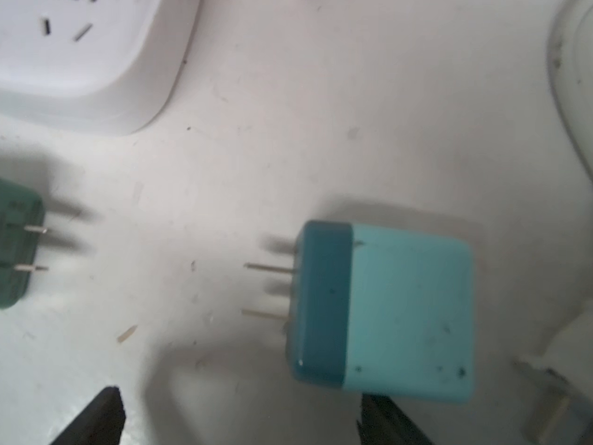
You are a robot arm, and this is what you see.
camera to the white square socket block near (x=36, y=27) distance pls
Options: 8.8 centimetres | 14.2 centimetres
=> 8.8 centimetres
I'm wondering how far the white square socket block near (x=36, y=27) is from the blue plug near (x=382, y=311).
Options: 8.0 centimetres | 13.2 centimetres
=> 13.2 centimetres
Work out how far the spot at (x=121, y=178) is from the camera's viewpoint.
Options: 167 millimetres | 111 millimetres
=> 111 millimetres
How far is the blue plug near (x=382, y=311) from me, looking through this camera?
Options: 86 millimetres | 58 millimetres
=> 86 millimetres
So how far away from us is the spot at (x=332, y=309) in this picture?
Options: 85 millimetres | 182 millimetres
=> 85 millimetres
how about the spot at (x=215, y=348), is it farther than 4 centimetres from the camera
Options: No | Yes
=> Yes
